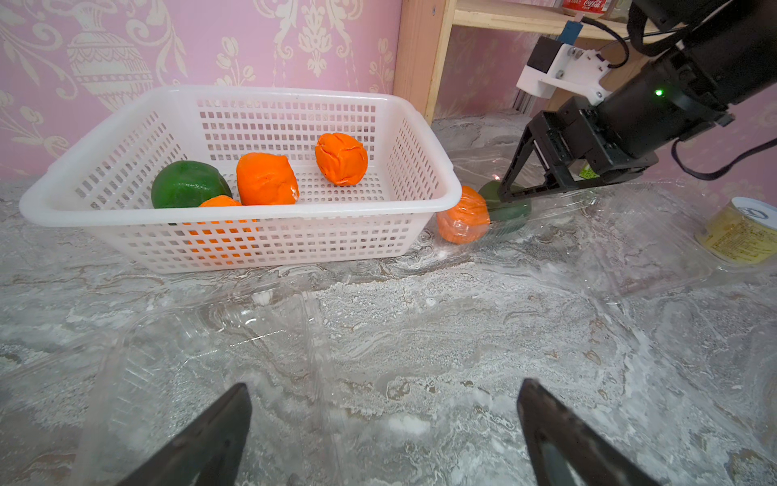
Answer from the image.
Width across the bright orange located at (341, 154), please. 7.3cm
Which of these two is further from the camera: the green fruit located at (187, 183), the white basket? the white basket
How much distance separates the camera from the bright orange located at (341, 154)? 38.3cm
